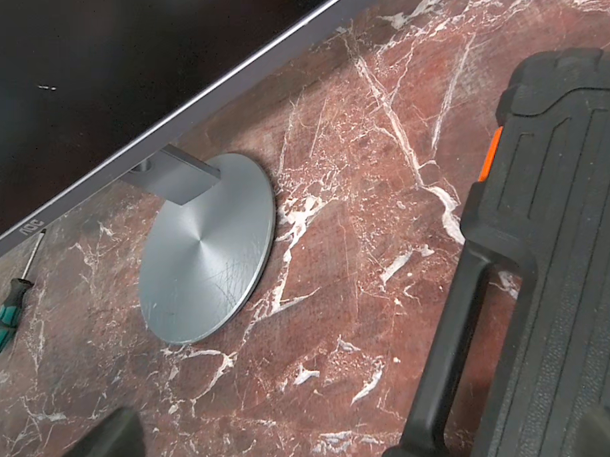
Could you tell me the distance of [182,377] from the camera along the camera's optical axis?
0.48 m

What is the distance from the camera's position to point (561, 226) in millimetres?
221

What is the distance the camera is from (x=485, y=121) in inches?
13.81

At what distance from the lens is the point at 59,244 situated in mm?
739

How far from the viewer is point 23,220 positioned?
0.36 m

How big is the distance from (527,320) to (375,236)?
0.17m

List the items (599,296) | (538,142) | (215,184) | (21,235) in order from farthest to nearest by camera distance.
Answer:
1. (215,184)
2. (21,235)
3. (538,142)
4. (599,296)

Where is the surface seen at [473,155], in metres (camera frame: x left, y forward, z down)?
(-0.139, 0.348, -0.056)

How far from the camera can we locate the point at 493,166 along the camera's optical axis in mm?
252

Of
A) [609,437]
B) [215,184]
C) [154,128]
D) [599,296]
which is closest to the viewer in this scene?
[609,437]

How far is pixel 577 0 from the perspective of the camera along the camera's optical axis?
0.33 m

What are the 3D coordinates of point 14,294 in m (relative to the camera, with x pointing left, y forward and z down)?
(0.417, 0.726, 0.083)

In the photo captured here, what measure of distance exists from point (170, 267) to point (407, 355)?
0.30m

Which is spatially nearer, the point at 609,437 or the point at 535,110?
the point at 609,437

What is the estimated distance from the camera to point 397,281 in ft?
1.18

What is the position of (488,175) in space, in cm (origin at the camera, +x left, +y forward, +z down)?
(-10.9, 25.2, -2.9)

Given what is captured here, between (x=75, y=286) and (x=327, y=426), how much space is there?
44.8cm

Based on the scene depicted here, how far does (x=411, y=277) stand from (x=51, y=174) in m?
0.26

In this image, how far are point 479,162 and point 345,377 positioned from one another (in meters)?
0.19

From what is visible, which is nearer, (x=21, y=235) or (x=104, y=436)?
(x=104, y=436)

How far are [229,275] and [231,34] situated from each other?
0.874 ft

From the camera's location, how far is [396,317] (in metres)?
0.35

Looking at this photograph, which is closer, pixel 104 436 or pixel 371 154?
pixel 104 436
